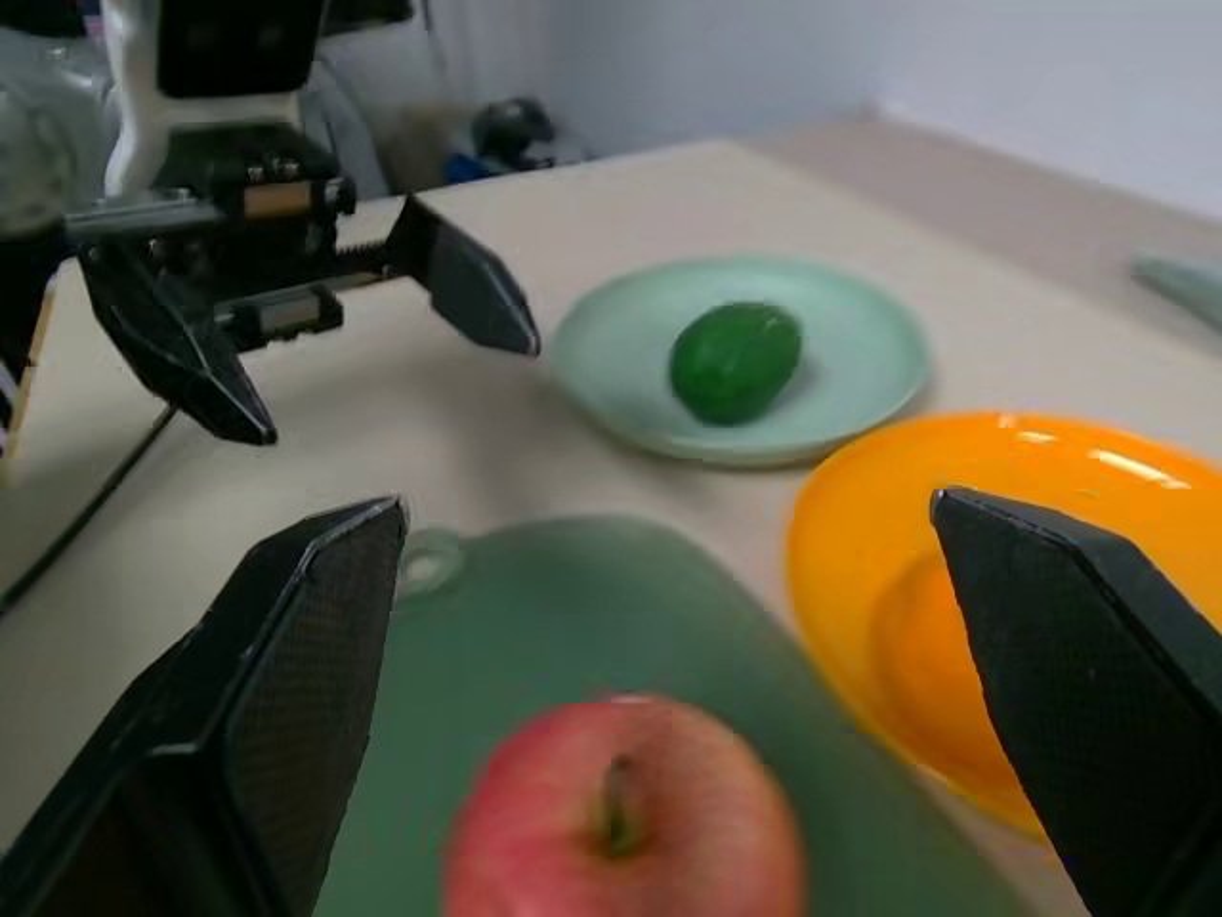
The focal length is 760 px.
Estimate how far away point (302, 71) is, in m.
0.210
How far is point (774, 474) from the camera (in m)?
0.340
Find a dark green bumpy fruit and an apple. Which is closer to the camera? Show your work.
Dark green bumpy fruit: pixel (736, 358), depth ≈ 34.8 cm
Apple: pixel (625, 807), depth ≈ 15.9 cm
Compare the depths: 15.9 < 34.8
Answer: apple
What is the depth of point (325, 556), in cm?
7.4
